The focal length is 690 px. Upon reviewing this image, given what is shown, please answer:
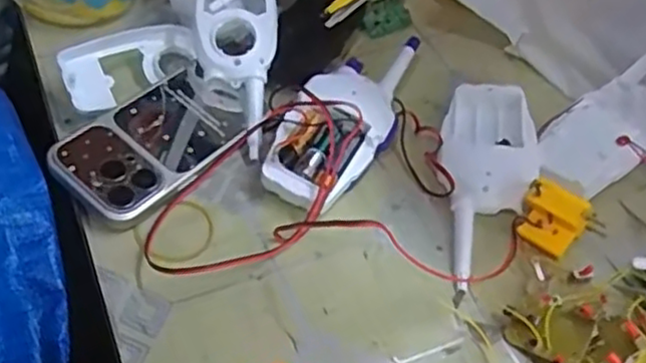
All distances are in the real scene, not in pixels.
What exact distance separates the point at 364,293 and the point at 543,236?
0.385ft

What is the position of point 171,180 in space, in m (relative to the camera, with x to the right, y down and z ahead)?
(-0.096, 0.000, 0.434)

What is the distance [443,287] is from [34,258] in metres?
0.241

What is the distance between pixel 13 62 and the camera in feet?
2.297

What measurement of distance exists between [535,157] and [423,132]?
0.253 feet

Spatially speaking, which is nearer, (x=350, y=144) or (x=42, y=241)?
(x=42, y=241)

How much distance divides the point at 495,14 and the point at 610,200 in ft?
0.528

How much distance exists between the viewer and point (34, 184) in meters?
0.418

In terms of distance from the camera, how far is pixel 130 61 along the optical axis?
0.522 m

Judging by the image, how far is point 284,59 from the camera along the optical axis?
0.551 meters

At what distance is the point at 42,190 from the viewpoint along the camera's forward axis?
41.9 centimetres

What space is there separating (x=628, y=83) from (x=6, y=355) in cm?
44.3

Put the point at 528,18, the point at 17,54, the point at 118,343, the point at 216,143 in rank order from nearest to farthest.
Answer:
the point at 118,343 → the point at 216,143 → the point at 528,18 → the point at 17,54

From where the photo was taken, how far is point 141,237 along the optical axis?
1.382ft

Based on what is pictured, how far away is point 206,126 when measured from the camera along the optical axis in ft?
1.526

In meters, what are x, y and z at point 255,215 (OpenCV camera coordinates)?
(-0.043, 0.021, 0.442)

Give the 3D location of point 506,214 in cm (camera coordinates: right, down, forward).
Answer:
(11.6, 2.1, 44.2)

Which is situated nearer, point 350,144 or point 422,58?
point 350,144

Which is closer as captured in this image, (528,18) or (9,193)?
(9,193)

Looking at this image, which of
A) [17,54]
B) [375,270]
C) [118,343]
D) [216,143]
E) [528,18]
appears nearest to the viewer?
[118,343]

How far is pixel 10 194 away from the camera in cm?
40.6

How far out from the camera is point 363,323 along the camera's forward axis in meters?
0.395

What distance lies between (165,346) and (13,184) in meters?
0.136
